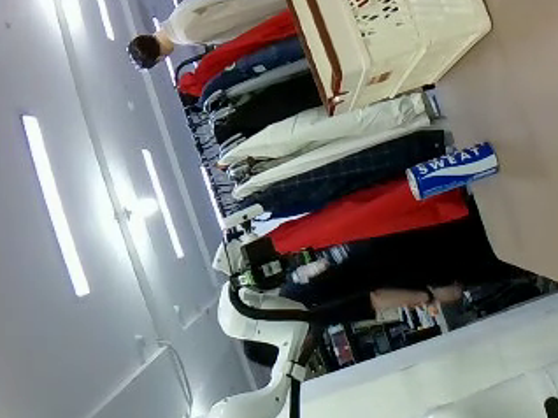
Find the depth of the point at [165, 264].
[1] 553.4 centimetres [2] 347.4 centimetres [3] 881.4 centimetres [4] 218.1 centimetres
1
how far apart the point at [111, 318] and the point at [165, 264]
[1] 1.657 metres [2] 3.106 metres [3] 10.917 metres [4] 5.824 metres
1
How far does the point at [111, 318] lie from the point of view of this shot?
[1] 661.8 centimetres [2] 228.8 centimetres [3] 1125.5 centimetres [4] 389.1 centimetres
4
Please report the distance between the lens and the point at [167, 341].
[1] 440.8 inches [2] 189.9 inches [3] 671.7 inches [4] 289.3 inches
2
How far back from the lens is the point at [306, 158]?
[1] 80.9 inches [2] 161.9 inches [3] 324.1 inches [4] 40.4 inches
1
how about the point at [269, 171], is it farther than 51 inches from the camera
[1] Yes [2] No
1
